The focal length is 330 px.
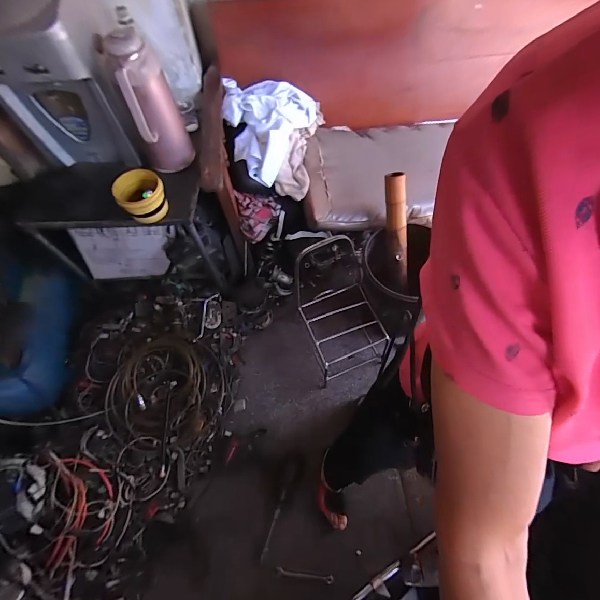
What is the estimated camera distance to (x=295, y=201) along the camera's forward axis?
116.1 cm

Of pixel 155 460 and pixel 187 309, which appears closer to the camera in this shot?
pixel 155 460

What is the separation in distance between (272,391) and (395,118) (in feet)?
3.987

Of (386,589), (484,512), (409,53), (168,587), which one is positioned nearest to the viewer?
(484,512)

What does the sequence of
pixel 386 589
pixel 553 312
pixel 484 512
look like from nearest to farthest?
pixel 553 312
pixel 484 512
pixel 386 589

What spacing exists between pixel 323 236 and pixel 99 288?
3.000 feet

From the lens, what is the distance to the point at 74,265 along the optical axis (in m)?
1.185

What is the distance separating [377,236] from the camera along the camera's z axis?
1104 mm

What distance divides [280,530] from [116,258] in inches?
41.98

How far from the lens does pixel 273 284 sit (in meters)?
1.354

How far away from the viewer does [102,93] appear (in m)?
0.843

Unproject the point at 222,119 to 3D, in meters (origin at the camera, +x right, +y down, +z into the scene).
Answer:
(-0.267, -0.620, 1.128)

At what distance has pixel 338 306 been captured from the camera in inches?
45.99

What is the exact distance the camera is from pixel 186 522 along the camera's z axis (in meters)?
1.049

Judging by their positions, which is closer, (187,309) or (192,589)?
(192,589)

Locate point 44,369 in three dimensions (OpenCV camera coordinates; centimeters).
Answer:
(-84.0, 22.9, 107.7)

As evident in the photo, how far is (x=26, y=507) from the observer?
98.7 centimetres

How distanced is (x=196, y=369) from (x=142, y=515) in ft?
1.570

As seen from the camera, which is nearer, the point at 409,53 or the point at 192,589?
the point at 192,589

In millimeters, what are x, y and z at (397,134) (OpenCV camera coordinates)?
(393, -669, 1325)

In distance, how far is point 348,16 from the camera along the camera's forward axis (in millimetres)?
1074

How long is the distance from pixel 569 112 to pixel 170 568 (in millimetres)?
1339

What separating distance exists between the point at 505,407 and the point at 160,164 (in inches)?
45.35
